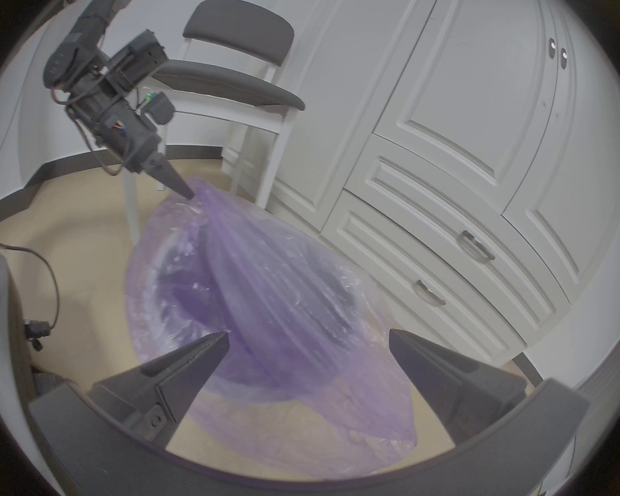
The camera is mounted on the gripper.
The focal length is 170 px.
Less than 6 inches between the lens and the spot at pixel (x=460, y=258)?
No.
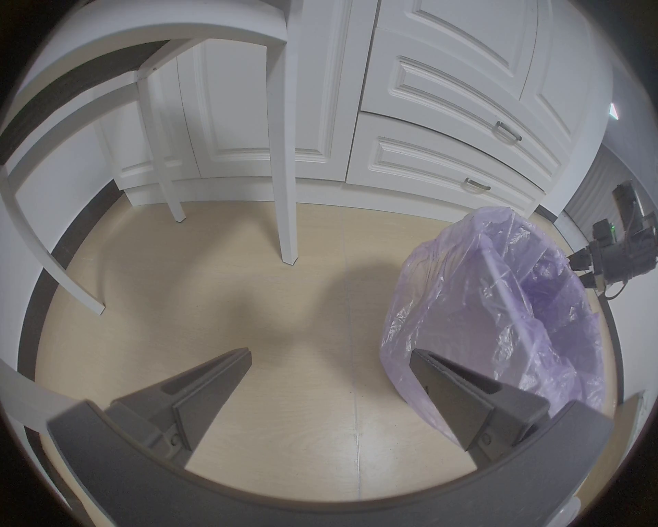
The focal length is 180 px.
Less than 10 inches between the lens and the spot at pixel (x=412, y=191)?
No.
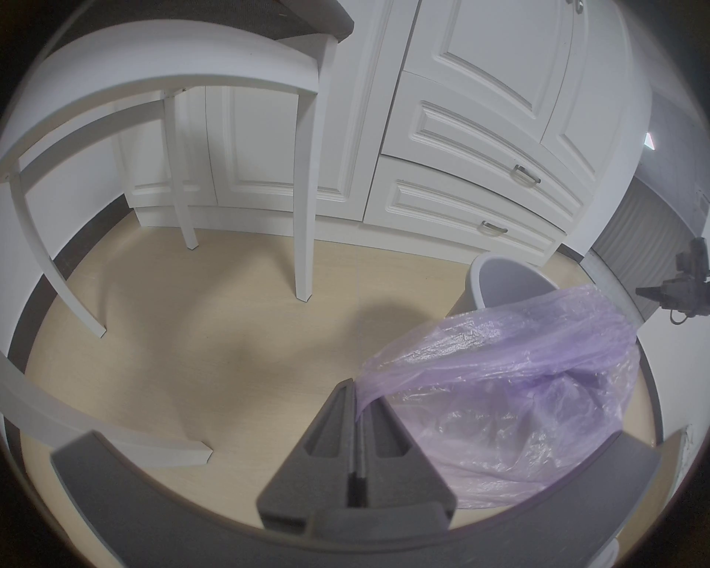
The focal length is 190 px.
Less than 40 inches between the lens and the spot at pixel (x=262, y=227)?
Yes.
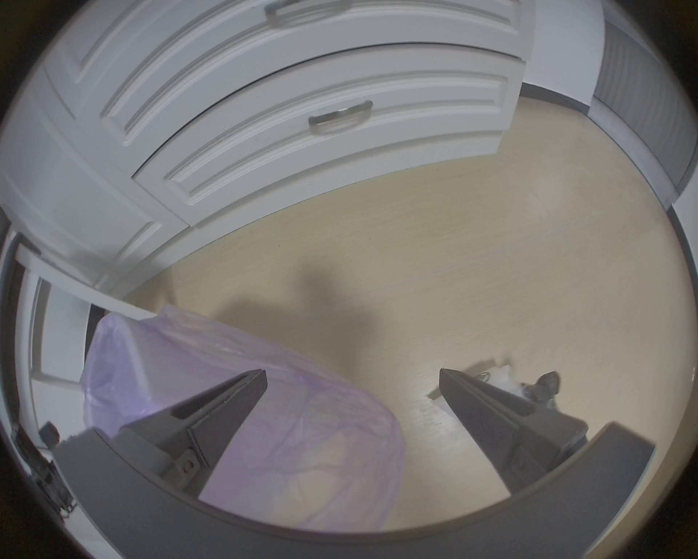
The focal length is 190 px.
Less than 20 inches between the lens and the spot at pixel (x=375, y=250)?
Yes.
